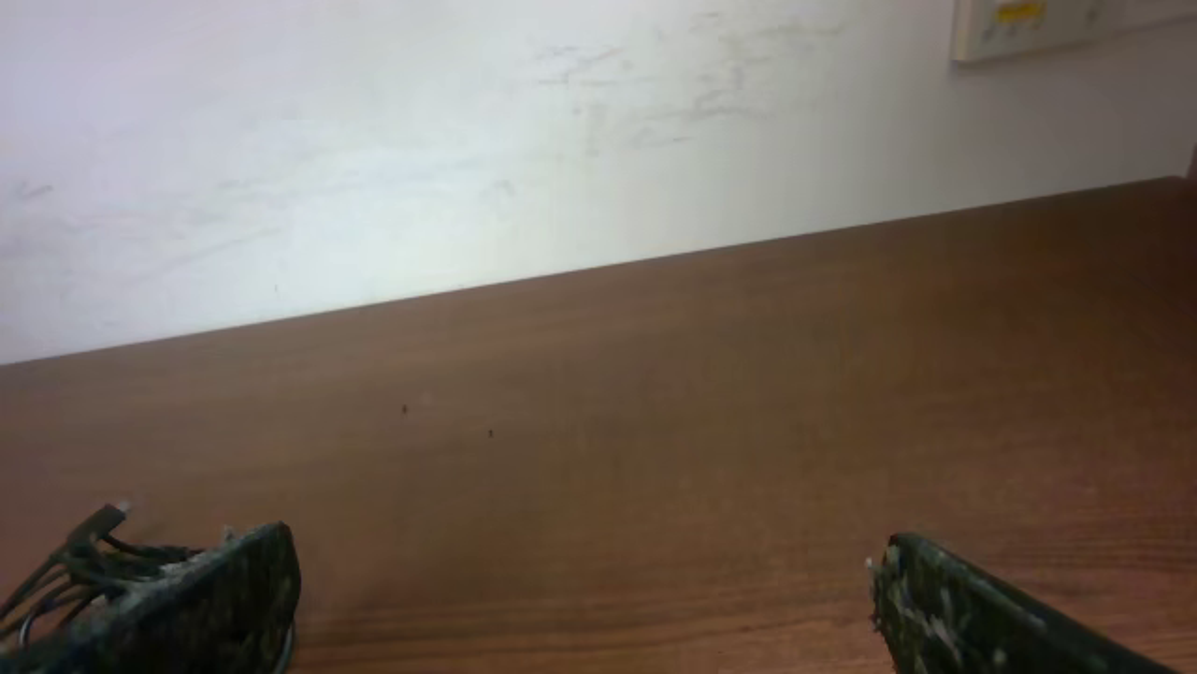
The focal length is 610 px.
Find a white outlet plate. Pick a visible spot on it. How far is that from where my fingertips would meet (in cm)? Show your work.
Where the fingertips would meet: pixel (591, 558), depth ≈ 9.5 cm
White outlet plate: pixel (999, 29), depth ≈ 51.5 cm
Forward = object depth − fingertip depth = 51.5 − 9.5 = 42.0 cm
Right of the fingertips ≈ 34.9 cm
Down from the fingertips ≈ -29.7 cm
Straight-line distance = √(forward² + right² + down²) = √(42.0² + 34.9² + (-29.7)²) = 62.2 cm
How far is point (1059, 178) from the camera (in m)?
0.591
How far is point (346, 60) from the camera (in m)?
0.533
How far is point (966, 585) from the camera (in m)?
0.074
